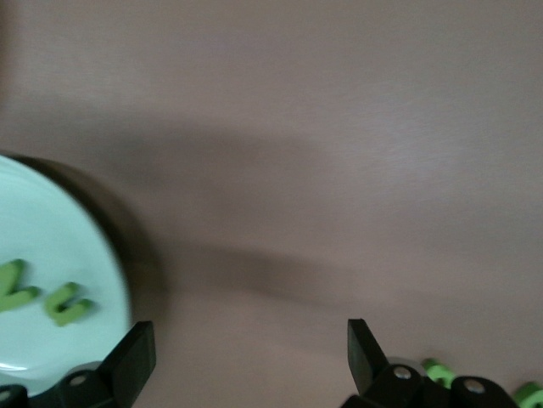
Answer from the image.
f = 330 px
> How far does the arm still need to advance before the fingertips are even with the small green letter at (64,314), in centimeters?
5 cm ahead.
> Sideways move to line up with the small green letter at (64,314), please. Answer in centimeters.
About 13 cm to the left.
